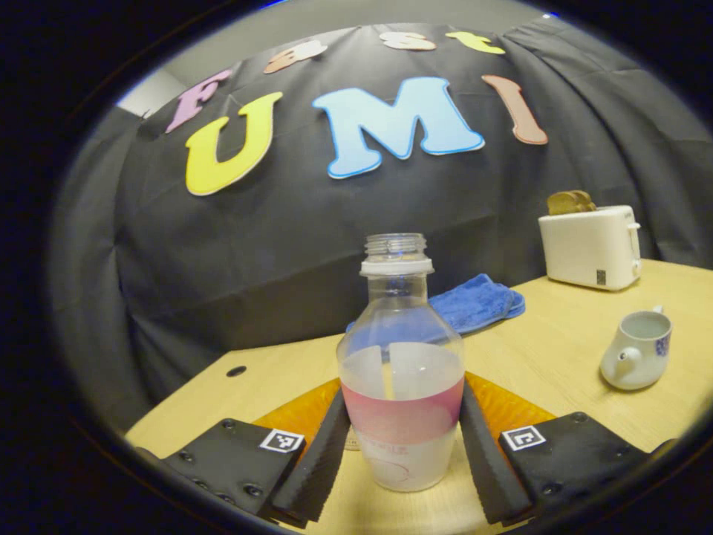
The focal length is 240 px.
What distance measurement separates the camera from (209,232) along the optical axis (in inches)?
21.89

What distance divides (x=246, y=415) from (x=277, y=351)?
0.277 m

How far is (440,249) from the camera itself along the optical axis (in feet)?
1.680

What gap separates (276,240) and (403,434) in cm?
52.9

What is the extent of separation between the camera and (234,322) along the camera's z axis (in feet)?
1.962

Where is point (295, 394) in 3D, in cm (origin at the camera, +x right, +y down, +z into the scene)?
(-11.4, 24.2, 34.4)

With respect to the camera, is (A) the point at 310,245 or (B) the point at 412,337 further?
(A) the point at 310,245

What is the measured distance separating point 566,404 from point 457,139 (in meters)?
0.625

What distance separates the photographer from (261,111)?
51.0 cm

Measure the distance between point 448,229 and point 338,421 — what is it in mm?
499

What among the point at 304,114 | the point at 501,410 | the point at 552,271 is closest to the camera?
the point at 501,410

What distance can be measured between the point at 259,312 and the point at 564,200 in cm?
79.2

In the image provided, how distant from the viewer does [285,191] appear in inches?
20.77

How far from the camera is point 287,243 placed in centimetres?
54.1

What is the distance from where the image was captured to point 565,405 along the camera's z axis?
12.5cm

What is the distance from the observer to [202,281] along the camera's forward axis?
1.890 ft

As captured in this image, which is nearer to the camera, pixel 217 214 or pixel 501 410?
pixel 501 410

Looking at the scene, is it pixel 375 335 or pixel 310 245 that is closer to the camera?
pixel 375 335

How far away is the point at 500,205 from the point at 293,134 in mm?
561

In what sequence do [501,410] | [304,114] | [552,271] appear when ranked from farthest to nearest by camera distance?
[304,114], [552,271], [501,410]

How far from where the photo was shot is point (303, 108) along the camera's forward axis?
1.642 ft

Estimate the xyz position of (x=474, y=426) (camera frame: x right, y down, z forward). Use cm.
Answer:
(4.7, 7.8, 7.1)

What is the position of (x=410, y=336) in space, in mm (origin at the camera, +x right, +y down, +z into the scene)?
(22, 33, 94)
